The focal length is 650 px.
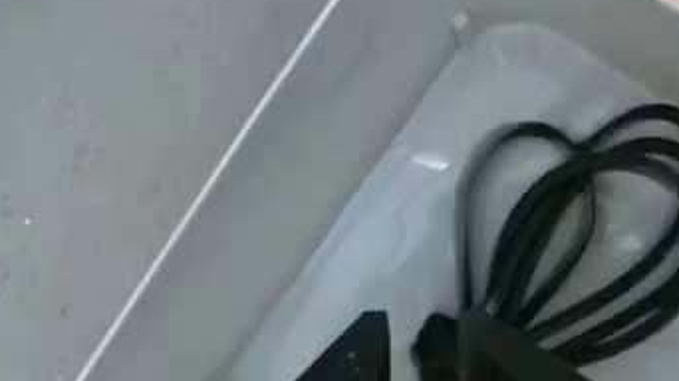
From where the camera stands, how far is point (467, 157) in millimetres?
201

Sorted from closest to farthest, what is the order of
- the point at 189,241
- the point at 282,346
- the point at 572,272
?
the point at 189,241 < the point at 572,272 < the point at 282,346

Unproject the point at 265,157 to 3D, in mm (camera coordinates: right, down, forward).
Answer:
(-18, -8, 161)

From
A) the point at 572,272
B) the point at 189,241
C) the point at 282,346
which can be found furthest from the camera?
the point at 282,346

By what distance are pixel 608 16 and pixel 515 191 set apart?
5.6cm

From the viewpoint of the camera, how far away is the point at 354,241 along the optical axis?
0.678 ft

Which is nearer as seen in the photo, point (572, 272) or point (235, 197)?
point (235, 197)

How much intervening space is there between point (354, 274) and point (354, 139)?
0.044 metres

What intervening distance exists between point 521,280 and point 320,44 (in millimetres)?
92

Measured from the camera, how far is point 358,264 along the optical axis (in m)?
0.206

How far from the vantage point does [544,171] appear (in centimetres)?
19.4

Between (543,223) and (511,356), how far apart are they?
11.3 cm

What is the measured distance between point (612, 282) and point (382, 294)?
0.069 meters

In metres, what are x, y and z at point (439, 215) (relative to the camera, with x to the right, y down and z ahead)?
(0.032, 0.008, 0.201)

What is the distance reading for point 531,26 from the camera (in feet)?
0.649

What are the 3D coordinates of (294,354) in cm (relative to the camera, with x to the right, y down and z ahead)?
(-1.5, 5.4, 20.9)

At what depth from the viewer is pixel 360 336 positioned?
0.092 m

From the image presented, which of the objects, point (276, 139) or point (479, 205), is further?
point (479, 205)

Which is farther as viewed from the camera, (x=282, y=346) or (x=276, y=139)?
(x=282, y=346)

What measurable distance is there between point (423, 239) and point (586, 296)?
0.170 ft

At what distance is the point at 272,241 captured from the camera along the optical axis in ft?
0.629

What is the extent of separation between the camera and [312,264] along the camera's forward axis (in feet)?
0.689

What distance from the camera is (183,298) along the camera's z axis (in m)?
0.172
